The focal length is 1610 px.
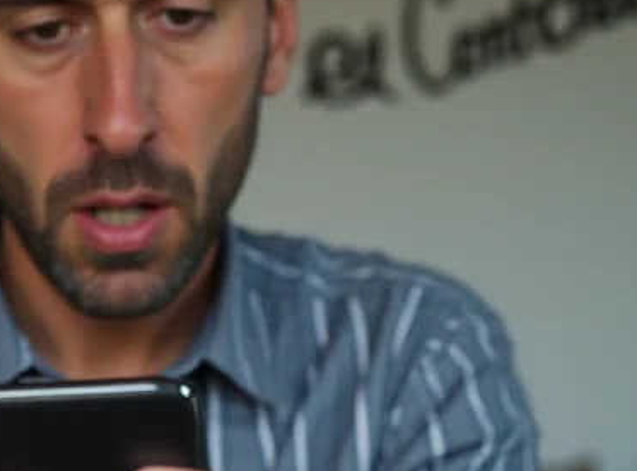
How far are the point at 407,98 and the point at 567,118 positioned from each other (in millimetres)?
571

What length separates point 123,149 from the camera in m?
1.13

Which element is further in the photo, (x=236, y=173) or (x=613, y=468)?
(x=613, y=468)

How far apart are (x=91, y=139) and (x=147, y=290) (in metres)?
0.12

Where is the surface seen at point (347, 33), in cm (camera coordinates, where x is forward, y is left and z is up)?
(578, -10, 72)

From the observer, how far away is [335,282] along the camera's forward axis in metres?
1.40

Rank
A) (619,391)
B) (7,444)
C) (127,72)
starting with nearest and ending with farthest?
(7,444) → (127,72) → (619,391)

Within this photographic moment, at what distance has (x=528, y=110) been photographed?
5.81 metres

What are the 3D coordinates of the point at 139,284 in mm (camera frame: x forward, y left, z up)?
(1165, 130, -35)

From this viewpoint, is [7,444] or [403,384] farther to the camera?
[403,384]

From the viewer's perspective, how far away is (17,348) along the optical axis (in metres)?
1.28

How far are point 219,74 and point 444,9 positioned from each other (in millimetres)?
4696

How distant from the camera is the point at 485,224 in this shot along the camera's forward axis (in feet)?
19.0

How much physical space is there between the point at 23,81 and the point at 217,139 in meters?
0.15

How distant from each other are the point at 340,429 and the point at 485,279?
4543mm

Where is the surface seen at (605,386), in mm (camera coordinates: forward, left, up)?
(5790, -1007, -532)

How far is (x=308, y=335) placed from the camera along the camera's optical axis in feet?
4.45

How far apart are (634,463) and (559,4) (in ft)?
5.39

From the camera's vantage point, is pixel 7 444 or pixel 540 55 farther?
pixel 540 55

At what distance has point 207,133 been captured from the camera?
1176mm

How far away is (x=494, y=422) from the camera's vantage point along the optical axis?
1248 millimetres

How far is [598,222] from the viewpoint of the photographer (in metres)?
5.79

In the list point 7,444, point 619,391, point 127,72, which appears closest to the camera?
point 7,444
